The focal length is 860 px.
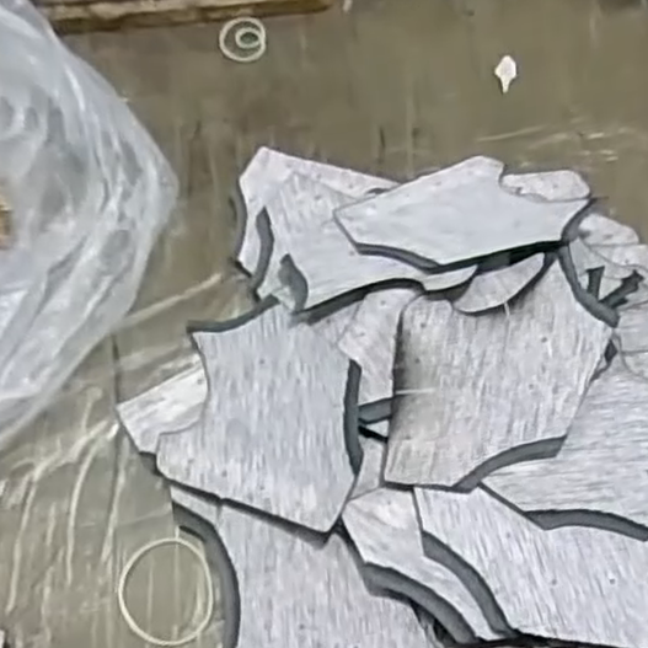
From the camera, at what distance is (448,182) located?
0.52m

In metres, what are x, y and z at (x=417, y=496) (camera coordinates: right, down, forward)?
(0.046, 0.084, 0.412)

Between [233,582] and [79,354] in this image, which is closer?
[233,582]

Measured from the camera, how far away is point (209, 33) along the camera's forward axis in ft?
2.12

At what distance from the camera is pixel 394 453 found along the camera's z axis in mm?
420

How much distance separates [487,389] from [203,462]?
148 millimetres

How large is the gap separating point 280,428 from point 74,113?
0.795 feet

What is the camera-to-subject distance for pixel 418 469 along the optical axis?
41.4 cm

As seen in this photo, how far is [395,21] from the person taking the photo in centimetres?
63.4

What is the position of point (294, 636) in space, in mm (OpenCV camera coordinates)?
(-13, 144, 397)

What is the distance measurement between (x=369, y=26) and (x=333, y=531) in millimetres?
380

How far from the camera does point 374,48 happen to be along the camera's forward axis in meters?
0.62

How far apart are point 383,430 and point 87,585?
0.16 m

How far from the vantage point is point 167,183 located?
1.764 ft

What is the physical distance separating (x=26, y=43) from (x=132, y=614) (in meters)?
0.34

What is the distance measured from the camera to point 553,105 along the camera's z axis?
568 mm

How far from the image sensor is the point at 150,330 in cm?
51.2

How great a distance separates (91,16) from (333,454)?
39.2cm

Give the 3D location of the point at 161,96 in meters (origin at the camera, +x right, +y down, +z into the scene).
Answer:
(-0.102, -0.149, 0.621)
